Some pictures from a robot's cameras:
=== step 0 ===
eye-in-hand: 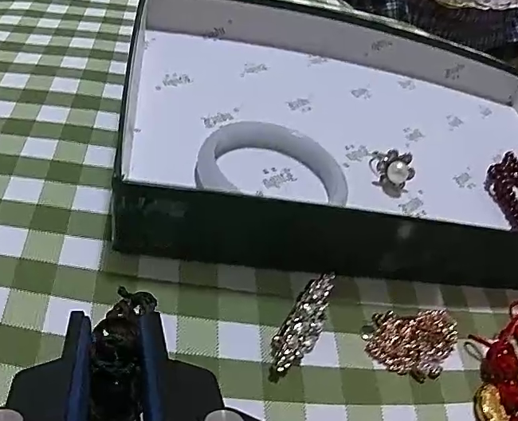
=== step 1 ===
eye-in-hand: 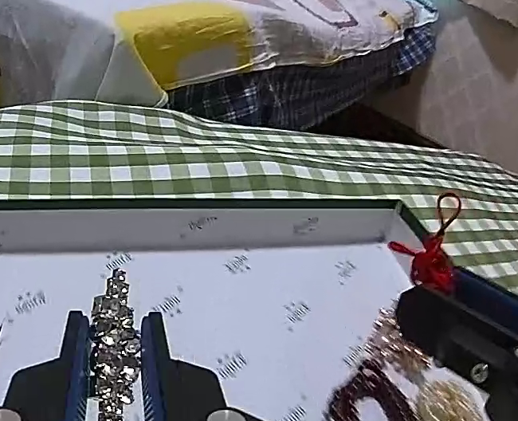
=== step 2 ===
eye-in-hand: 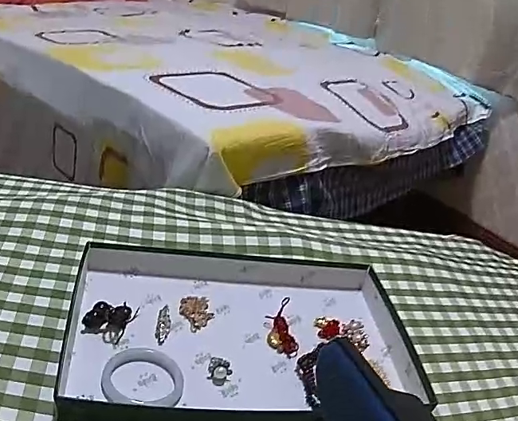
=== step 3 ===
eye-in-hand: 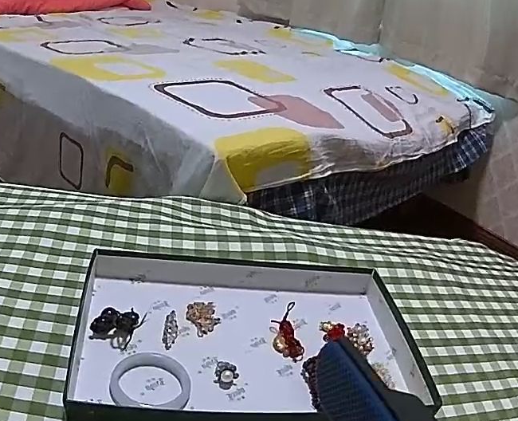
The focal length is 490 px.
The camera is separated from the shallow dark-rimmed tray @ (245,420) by 35.3 centimeters.
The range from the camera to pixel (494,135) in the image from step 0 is 33.4 centimeters.
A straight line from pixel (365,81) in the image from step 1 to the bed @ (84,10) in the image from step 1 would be 85.9 centimeters long.
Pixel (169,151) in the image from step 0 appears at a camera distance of 21.7 centimeters.
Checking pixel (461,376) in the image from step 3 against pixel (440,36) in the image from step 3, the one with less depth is pixel (461,376) in the image from step 3.
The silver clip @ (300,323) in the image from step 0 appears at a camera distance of 16.3 centimeters.
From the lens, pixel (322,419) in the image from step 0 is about 14.5 centimeters away.
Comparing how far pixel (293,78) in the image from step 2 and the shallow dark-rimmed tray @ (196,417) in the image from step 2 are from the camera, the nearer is the shallow dark-rimmed tray @ (196,417) in the image from step 2.
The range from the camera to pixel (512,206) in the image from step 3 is 175.7 centimeters.
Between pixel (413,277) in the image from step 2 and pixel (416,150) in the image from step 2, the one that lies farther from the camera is pixel (416,150) in the image from step 2.
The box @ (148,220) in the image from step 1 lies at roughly 27.4 centimeters from the camera.
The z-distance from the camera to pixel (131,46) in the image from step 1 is 43.4 centimeters.
